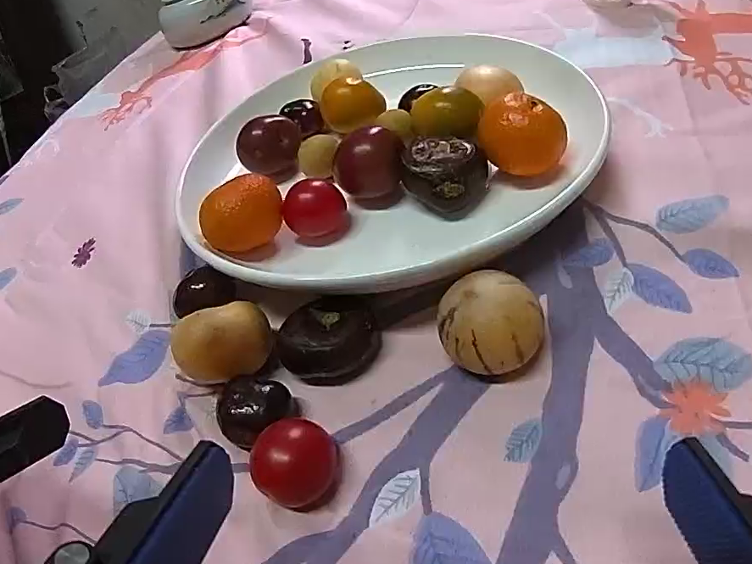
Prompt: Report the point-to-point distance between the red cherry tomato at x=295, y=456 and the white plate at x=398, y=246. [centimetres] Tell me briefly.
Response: Around 12 centimetres.

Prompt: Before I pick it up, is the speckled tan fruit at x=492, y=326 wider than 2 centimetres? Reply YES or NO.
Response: YES

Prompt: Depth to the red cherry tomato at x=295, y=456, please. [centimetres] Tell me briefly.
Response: Estimated at 17 centimetres.

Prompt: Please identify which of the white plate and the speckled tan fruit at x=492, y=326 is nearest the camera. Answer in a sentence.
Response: Pretty sure it's the speckled tan fruit.

